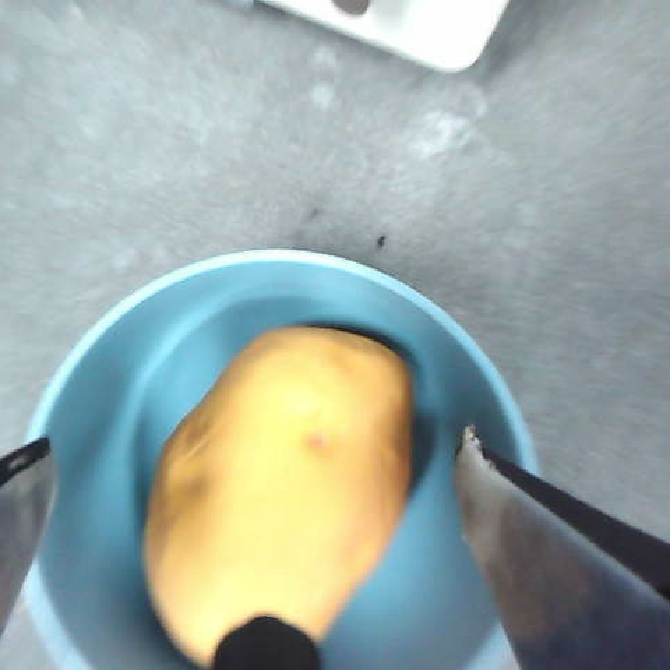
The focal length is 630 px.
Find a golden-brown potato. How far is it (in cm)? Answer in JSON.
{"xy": [288, 473], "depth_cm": 14.6}
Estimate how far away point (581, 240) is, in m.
0.209
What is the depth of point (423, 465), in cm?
18.7
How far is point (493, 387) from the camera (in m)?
0.151
